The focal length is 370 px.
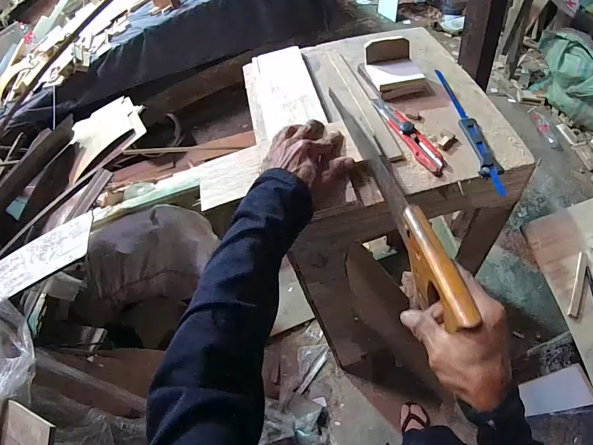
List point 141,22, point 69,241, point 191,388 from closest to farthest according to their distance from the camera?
point 191,388, point 69,241, point 141,22

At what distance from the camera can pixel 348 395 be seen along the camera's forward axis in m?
1.22

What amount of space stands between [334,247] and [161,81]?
165.6cm

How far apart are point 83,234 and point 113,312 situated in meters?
0.64

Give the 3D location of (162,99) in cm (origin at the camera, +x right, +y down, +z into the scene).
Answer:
(-77.3, -69.9, 188.8)

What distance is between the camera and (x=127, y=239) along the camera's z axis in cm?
119.4

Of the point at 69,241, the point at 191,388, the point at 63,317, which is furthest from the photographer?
the point at 63,317

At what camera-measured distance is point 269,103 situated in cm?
59.0

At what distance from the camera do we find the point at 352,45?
0.68 meters

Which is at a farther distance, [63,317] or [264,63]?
[63,317]

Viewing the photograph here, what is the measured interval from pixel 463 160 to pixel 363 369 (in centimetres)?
97.7

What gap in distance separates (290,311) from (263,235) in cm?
107.6

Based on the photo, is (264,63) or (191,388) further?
(264,63)

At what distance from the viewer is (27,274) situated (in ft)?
2.03

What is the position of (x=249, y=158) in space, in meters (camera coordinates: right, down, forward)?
(-0.067, -0.092, 0.511)

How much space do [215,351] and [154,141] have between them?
1838 mm

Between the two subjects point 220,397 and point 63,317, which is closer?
point 220,397

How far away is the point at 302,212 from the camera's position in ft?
1.38

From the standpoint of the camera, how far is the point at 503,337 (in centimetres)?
25.0

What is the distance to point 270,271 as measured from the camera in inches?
14.45

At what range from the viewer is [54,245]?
2.129 feet

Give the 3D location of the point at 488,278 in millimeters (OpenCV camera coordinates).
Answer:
(760, 216, 1296)

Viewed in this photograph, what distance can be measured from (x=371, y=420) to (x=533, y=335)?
2.433 feet
